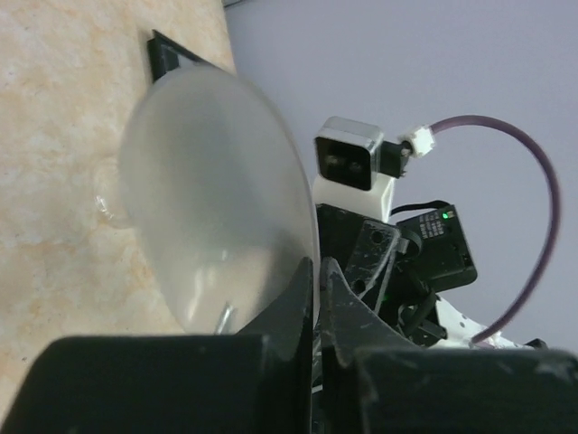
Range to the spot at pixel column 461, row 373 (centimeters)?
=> About 3.1cm from the camera.
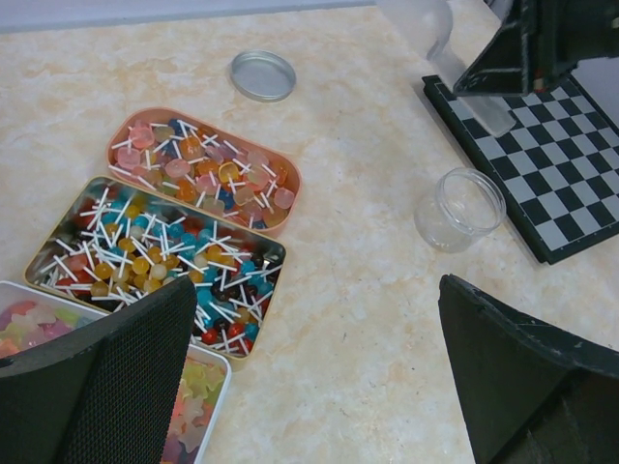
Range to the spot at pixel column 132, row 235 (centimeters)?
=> About 38.5cm from the camera.
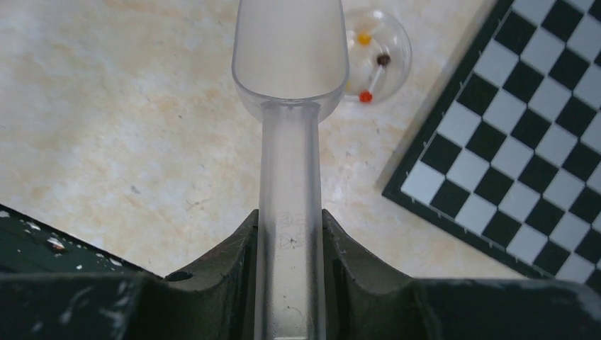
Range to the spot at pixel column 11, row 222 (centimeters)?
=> About 32.7cm from the camera.
